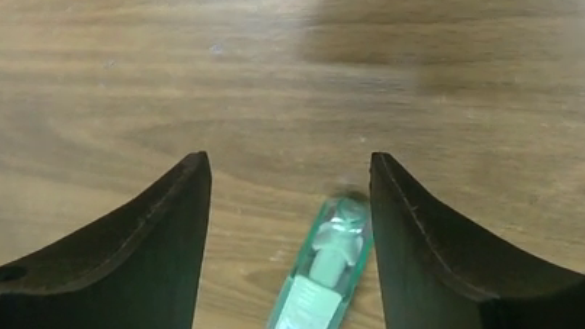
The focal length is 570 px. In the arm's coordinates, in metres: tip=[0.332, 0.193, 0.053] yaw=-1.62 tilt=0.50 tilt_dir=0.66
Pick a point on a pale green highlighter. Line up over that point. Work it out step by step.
Pale green highlighter: at (315, 294)
Going straight down, the gripper lands at: (332, 99)
Offset right in the image ≈ -0.002 m
Offset up in the image ≈ -0.077 m
Image right, in the arm's axes = (cos(yaw), sin(yaw)) = (cos(-1.62), sin(-1.62)) = (-0.049, -0.999)
Image up, in the arm's axes = (-sin(yaw), cos(yaw)) = (0.999, -0.049)
Move = offset right × image right + offset up × image up = -0.002 × (-0.049, -0.999) + (-0.077) × (0.999, -0.049) = (-0.077, 0.006) m
Target = tip + move = (0.332, 0.193) + (-0.077, 0.006) = (0.255, 0.199) m
Distance to move = √((-0.077)² + 0.006²) = 0.077 m
Lined up before moving (within 0.02 m)? 0.077 ≥ 0.02, so no
